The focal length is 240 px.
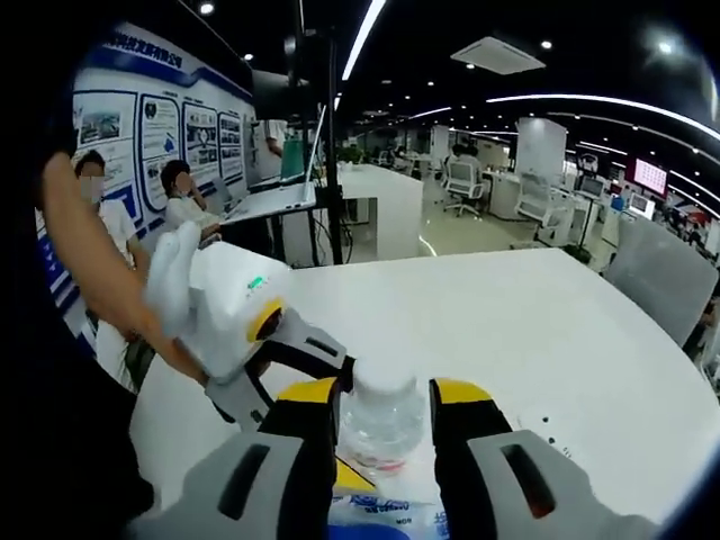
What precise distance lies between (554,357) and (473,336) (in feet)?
0.521

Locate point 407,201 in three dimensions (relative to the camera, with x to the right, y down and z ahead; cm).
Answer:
(23.6, -63.1, 198.5)

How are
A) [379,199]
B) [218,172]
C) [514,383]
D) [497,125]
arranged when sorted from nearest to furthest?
[514,383] < [379,199] < [218,172] < [497,125]

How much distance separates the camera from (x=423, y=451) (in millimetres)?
211

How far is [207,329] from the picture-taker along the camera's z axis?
94 mm

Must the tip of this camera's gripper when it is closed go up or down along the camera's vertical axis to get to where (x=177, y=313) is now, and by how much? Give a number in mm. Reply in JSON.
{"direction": "up", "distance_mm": 37}

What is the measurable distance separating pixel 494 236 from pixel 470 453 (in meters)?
3.205

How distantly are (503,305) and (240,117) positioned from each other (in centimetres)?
465.7

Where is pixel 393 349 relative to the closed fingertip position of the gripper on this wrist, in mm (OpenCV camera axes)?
(8, 58, 226)

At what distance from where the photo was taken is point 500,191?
10.727 ft

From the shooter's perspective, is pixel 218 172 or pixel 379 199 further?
pixel 218 172

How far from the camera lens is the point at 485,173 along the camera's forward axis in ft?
11.328

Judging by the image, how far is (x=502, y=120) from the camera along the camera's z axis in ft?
13.602

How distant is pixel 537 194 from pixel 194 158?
409.2 cm

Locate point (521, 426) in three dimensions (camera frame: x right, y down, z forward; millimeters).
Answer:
(180, 194, 220)

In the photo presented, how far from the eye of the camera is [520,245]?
2541mm

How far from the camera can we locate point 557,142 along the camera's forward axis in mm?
3156

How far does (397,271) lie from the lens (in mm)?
560

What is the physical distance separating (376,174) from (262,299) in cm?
249.5

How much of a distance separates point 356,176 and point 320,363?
239.0 centimetres

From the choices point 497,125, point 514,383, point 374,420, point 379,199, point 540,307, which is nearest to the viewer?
point 374,420

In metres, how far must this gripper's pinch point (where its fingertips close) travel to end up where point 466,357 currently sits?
0.250

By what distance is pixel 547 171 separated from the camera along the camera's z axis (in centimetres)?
346.4

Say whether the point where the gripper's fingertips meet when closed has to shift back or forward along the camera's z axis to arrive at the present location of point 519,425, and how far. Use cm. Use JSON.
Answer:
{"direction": "forward", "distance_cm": 9.5}

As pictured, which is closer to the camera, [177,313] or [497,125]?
[177,313]

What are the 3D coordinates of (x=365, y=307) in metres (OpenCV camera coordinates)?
(-0.028, 0.060, 0.442)
